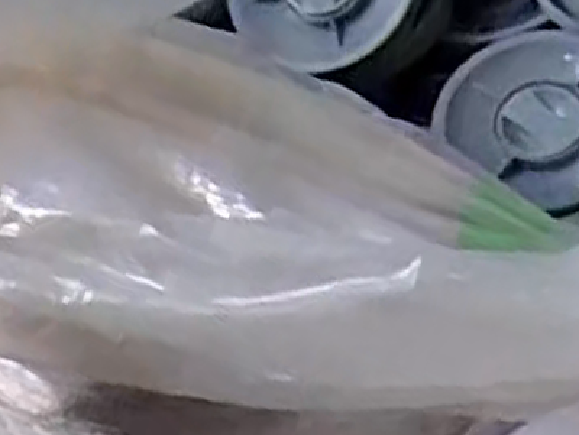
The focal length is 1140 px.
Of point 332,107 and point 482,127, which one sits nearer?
point 332,107

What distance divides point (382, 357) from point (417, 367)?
0.016 meters

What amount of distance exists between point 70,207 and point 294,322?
109mm

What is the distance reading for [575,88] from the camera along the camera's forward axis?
29.13 inches

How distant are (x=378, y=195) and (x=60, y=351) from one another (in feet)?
0.611

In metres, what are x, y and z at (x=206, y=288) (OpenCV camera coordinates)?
(-0.035, 0.029, 0.480)

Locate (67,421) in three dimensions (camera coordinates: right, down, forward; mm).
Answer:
(-125, 115, 658)

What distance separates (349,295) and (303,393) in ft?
0.251

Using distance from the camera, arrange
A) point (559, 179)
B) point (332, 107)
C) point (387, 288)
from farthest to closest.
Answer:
point (559, 179) > point (332, 107) > point (387, 288)

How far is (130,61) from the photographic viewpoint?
0.606 metres

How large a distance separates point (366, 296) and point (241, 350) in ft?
0.221

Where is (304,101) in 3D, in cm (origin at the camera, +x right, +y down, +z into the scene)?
(0.8, -6.2, 61.2)

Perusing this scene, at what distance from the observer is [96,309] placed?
1.602ft

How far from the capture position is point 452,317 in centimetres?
46.5

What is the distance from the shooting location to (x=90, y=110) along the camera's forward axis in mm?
577

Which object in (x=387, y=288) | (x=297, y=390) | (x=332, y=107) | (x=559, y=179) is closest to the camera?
(x=387, y=288)

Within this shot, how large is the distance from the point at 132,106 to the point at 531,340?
244mm

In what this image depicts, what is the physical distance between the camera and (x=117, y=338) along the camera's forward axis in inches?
19.97

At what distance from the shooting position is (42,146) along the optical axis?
53.9cm

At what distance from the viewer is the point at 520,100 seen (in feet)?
2.460

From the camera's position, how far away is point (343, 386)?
509mm

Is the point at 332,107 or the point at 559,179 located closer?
the point at 332,107

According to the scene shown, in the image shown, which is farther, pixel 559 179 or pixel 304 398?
pixel 559 179
